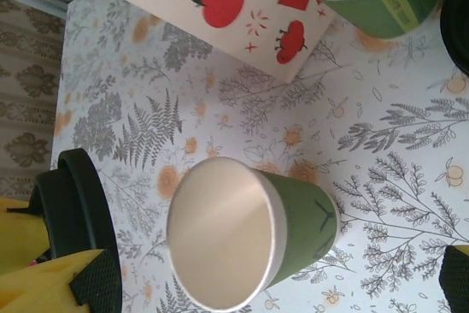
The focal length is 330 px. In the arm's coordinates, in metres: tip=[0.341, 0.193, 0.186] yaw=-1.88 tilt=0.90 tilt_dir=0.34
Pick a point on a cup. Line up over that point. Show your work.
Cup: pixel (231, 234)
Going straight down, the gripper lands at: (430, 231)
Error right in the picture ≈ -0.110 m
Error up in the picture ≈ 0.000 m
Picture right, in the arm's axes = (cos(yaw), sin(yaw)) = (cos(-1.88), sin(-1.88)) = (-0.304, -0.953)
Picture up, in the arm's axes = (-sin(yaw), cos(yaw)) = (0.953, -0.304)
Move = error right × picture right + error up × picture up = -0.110 × (-0.304, -0.953) + 0.000 × (0.953, -0.304) = (0.033, 0.105) m
New position = tip + move = (0.341, 0.193) + (0.033, 0.105) = (0.374, 0.298) m
Distance to move = √(0.033² + 0.105²) = 0.110 m
Lined up to begin with (within 0.02 m)? 0.110 ≥ 0.02, so no
